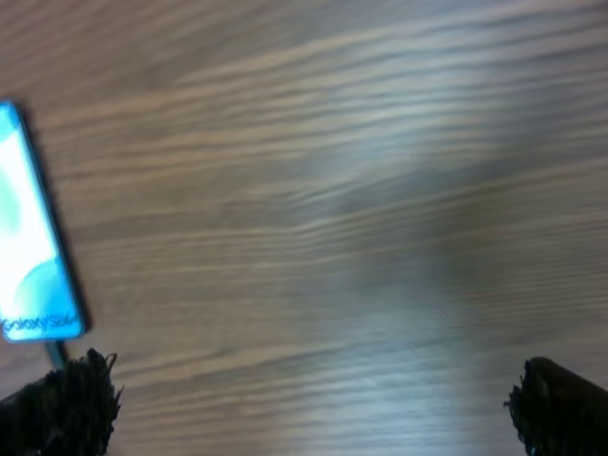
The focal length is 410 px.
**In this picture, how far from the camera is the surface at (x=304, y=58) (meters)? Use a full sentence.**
The z-distance from the camera to the surface at (x=304, y=58) is 0.209 meters.

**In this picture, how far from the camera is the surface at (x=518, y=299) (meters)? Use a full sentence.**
The z-distance from the camera to the surface at (x=518, y=299) is 0.204 meters.

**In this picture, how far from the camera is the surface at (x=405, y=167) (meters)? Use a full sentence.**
The z-distance from the camera to the surface at (x=405, y=167) is 0.206 meters.

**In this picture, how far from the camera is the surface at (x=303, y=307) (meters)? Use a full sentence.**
The z-distance from the camera to the surface at (x=303, y=307) is 0.241 meters.

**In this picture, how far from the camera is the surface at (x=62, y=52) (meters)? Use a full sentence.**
The z-distance from the camera to the surface at (x=62, y=52) is 0.250 meters.

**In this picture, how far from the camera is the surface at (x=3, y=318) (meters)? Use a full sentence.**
The z-distance from the camera to the surface at (x=3, y=318) is 0.302 meters.

